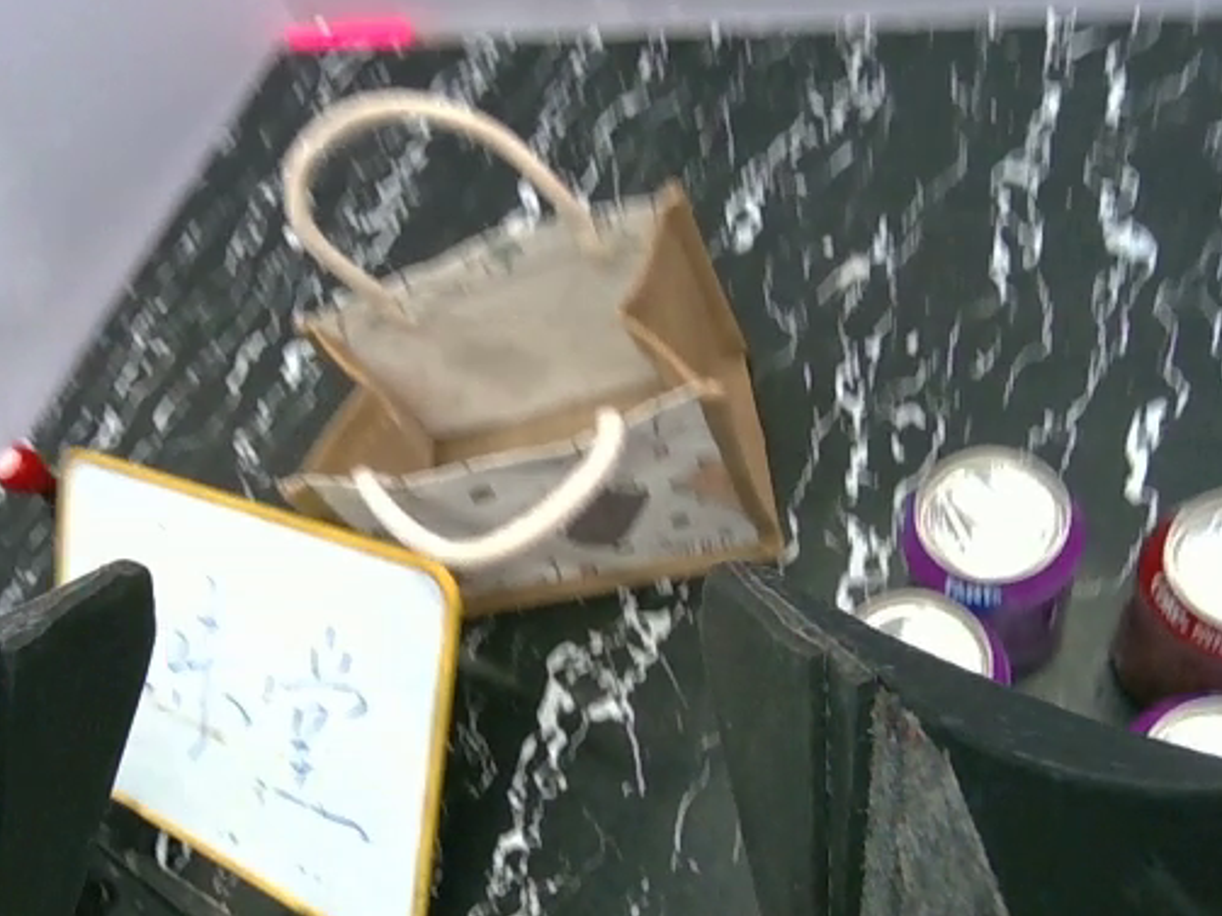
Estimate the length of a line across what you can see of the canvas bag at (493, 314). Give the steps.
True size: about 27.2 cm
Edges: (454, 104), (548, 600)
Size in the image = sqrt((548 - 454)^2 + (600 - 104)^2) = 505 px
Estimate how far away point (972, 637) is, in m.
0.349
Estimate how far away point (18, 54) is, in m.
0.795
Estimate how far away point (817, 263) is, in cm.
59.1
